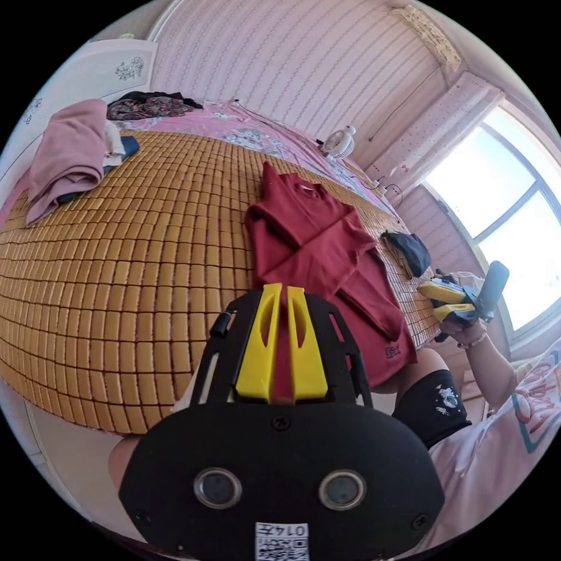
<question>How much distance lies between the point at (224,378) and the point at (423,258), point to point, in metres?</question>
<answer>0.887</answer>
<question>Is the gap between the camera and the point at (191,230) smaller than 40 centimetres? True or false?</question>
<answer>true</answer>
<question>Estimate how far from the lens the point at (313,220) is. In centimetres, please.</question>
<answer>44.2</answer>
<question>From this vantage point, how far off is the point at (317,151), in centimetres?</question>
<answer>96.7</answer>
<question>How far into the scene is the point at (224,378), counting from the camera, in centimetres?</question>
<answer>6.2</answer>
